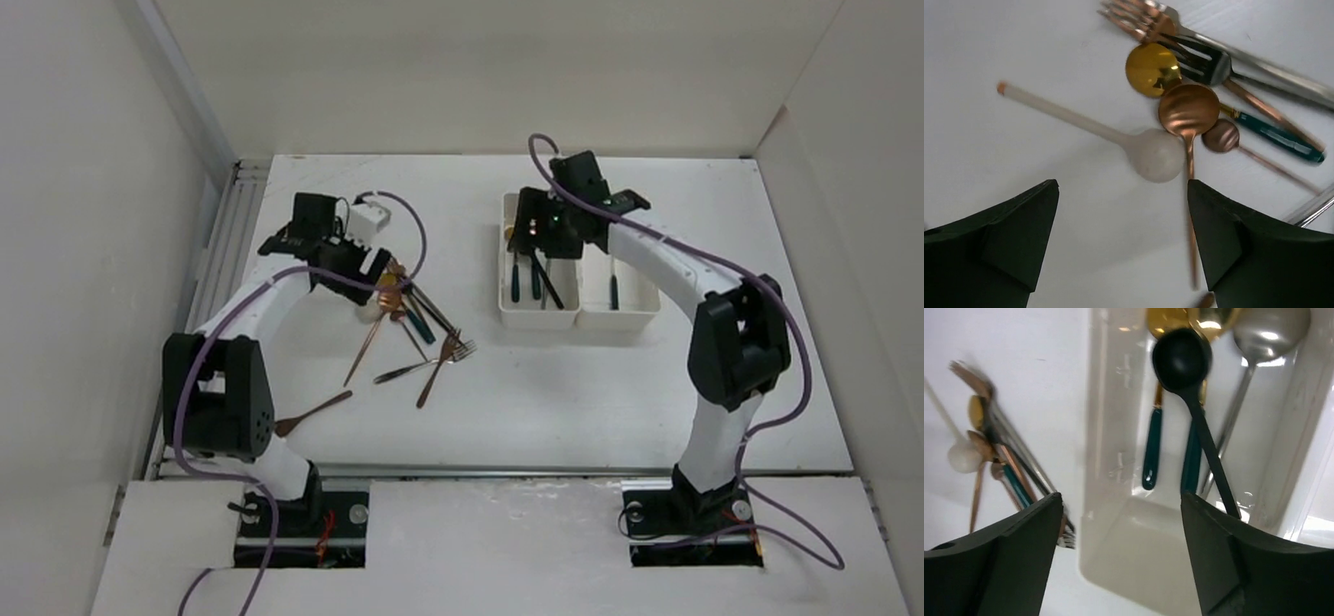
[INFO] the teal-handled spoons seen at 1149,455 lateral side relative to the gripper: right
[INFO] the black spoon seen at 1182,359 lateral side relative to the gripper: right
[INFO] the black spoon seen at 1182,359 approach depth from fingertips: 9.9 centimeters
[INFO] the teal-handled spoons seen at 1149,455 z-depth: 25.0 centimeters
